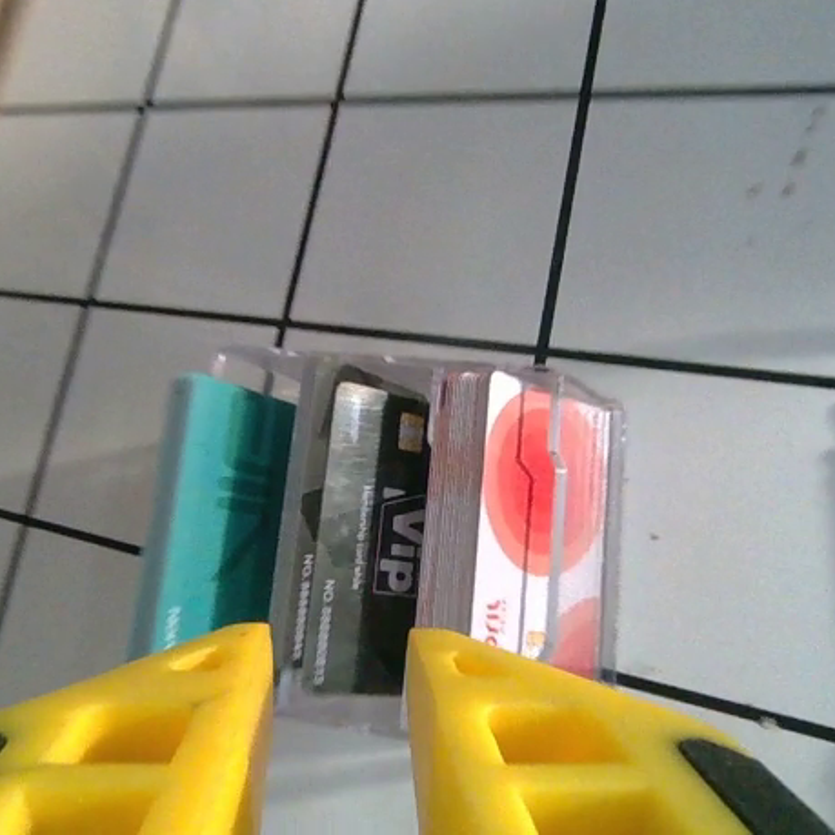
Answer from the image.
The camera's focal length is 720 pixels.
Seen from the camera, which direction should I sweep my arm to get from the teal card at pixel 213,508 over to the glossy black card at pixel 359,526: right or left? Format: JSON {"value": "right"}
If I exchange the positions of the red-spotted white card at pixel 523,508 and the glossy black card at pixel 359,526, which way does the glossy black card at pixel 359,526 travel in this photo, left or right? Format: JSON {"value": "right"}
One person says the teal card at pixel 213,508 is left of the red-spotted white card at pixel 523,508 in the camera view; another says right. Which word did the mistaken person use: left or right? Format: JSON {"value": "right"}
